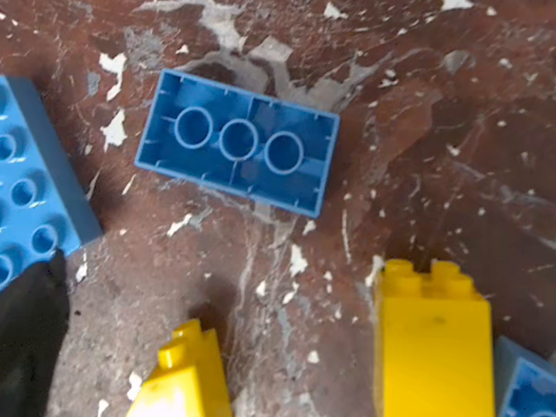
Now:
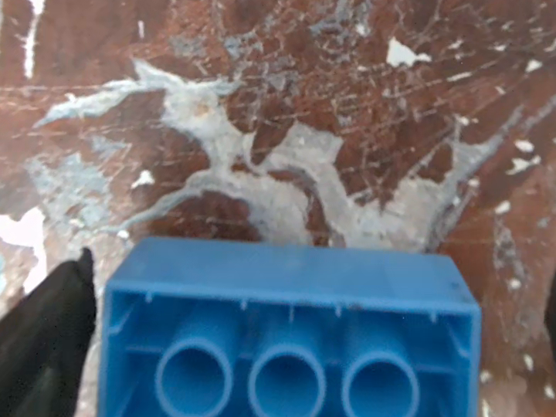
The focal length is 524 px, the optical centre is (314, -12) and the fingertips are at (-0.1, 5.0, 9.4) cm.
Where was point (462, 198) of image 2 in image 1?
[351, 95]
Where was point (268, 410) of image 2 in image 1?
[227, 150]
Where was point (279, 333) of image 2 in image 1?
[240, 113]
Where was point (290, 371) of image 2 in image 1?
[241, 133]
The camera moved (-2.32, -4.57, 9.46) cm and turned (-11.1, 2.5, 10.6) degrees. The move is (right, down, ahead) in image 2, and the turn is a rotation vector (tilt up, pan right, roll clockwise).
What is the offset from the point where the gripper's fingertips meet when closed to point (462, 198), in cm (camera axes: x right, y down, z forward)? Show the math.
Same point in image 1: (351, 95)
Lens distortion: small
Corrected for the turn = (351, 95) rotated by (11.1, -2.5, -10.6) degrees = (337, -14)
Parallax in y = -14 − 198 = -212 px
Pixels from centre = -14 − (-12) = -2 px
Depth = (focal length × move down − pixels from centre × move ahead) / parallax = (524 × (-4.57) − (-2) × 9.46) / (-212) = (-2394.68 − (-18.92)) / (-212) = -2375.76 / (-212) = 11.2 cm
Right of the camera ≈ 3.2 cm
Down from the camera ≈ 4.2 cm
Offset = (right, down, depth) − fingertips = (3.2, 4.2, 11.2) − (-0.1, 5.0, 9.4) = (3.3, -0.8, 1.8) cm
Between the fingers? no
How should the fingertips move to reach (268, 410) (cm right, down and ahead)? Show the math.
Same point in image 1: (227, 150)
Lens distortion: small
Corrected for the turn = (227, 150) rotated by (11.1, -2.5, -10.6) degrees = (229, 60)
Parallax in y = 60 − 410 = -350 px
Pixels from centre = 60 − (-12) = 72 px
Depth = (focal length × move down − pixels from centre × move ahead) / parallax = (524 × (-4.57) − 72 × 9.46) / (-350) = (-2394.68 − 681.12) / (-350) = -3075.8 / (-350) = 8.8 cm
Right of the camera ≈ -0.8 cm
Down from the camera ≈ 6.6 cm
Offset = (right, down, depth) − fingertips = (-0.8, 6.6, 8.8) − (-0.1, 5.0, 9.4) = (-0.7, 1.6, -0.6) cm
Between the fingers? maybe
